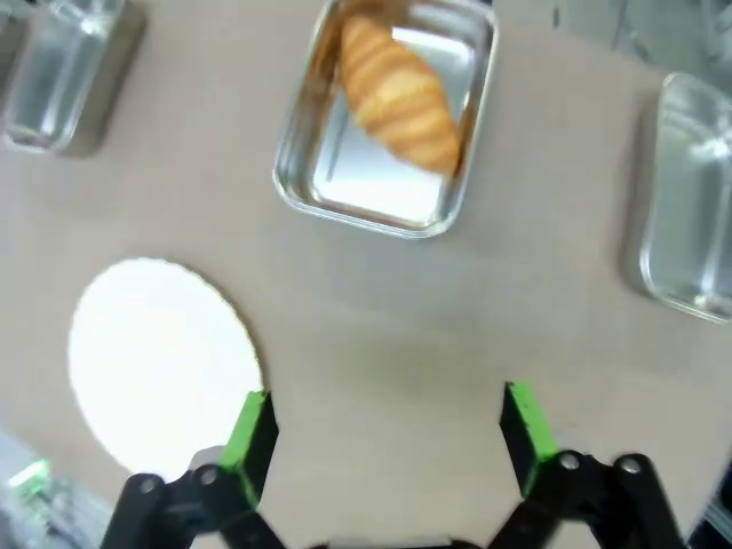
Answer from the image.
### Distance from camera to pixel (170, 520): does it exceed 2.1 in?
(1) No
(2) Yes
2

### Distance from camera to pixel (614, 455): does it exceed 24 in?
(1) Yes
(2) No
2

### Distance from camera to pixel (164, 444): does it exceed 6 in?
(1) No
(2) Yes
2

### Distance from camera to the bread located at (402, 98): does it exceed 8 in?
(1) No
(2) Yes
2

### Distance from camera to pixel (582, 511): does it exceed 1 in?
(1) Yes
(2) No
1

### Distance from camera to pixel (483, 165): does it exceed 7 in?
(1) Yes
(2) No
1

